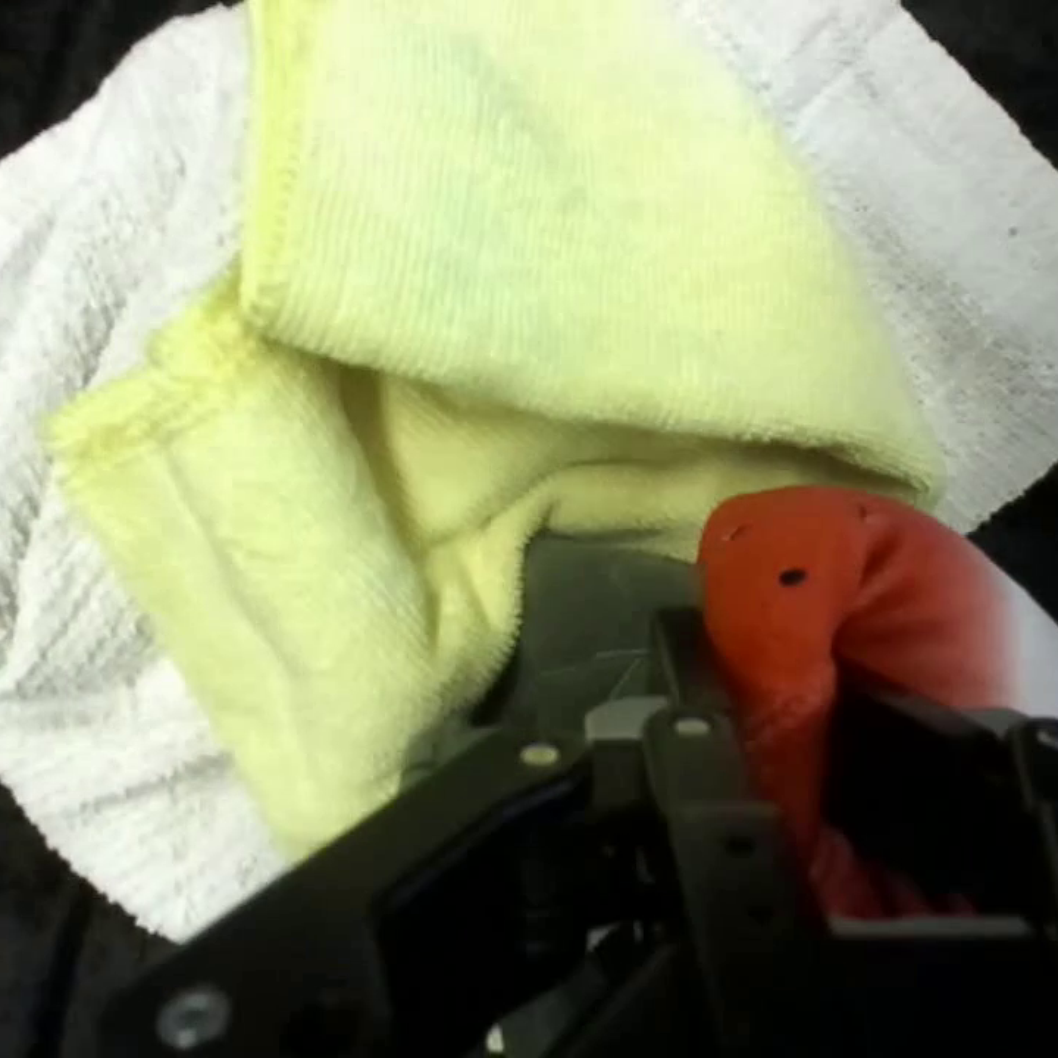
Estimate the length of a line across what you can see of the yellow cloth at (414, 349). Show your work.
Actual size ≈ 15.6 cm
Endpoints: (95, 531), (781, 141)
Size in the image = √((781 - 95)² + (531 - 141)²) = 789 px
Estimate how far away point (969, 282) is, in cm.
22.1
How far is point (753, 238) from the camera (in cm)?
20.3
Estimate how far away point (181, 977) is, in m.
0.087
